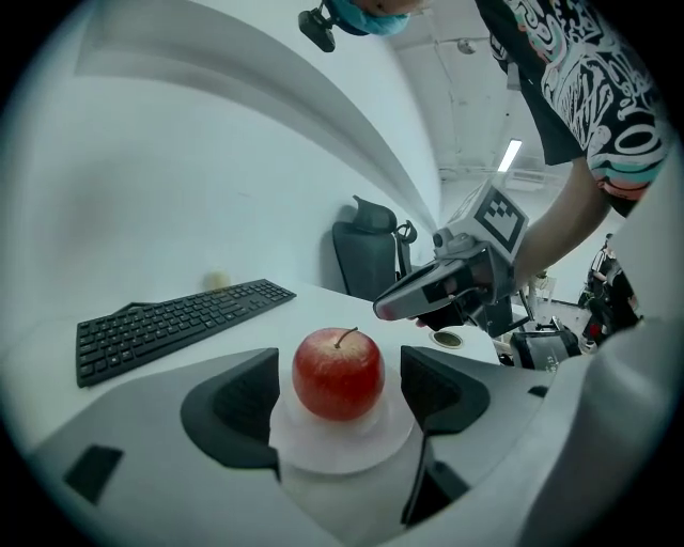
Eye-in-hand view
The spot at pixel (435, 299) and the apple at (339, 373) sit about 11.4 cm from each other.
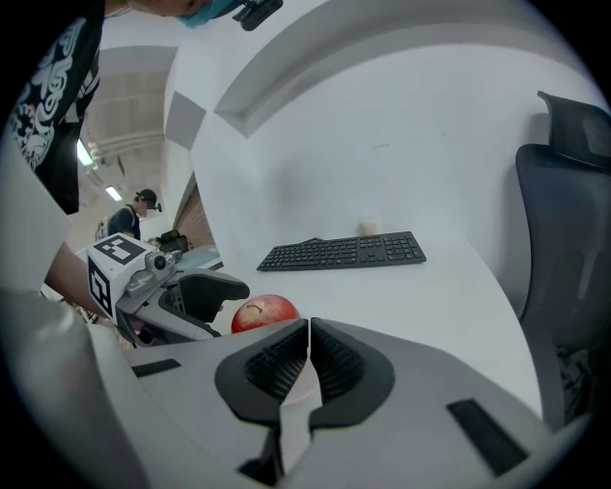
The spot at pixel (208, 199) and the spot at pixel (297, 191) sit about 56.9 cm from each other.
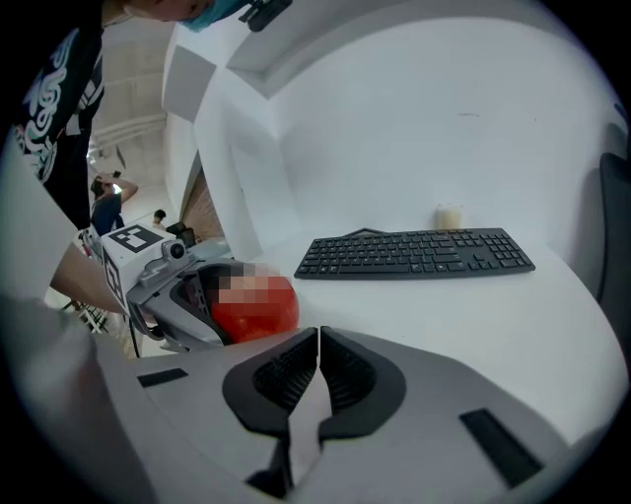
The spot at pixel (331, 200) and the spot at pixel (194, 238) sit about 259.9 cm from each other.
